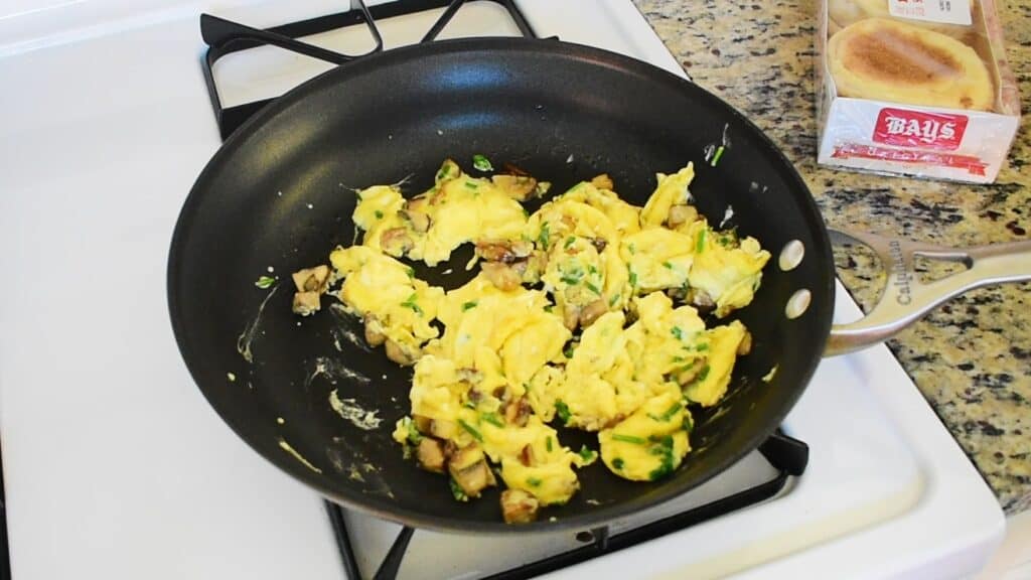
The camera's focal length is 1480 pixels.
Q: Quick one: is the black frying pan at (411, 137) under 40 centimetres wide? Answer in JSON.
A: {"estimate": true}
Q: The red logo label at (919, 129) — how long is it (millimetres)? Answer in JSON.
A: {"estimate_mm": 45}
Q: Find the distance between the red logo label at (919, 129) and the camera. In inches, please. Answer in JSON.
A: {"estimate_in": 28.9}
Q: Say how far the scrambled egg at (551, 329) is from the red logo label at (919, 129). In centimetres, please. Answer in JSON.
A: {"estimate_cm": 21.5}
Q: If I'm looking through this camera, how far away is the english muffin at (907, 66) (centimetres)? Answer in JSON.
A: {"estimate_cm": 74.8}
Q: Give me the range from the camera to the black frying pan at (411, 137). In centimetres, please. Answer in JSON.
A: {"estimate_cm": 76.6}
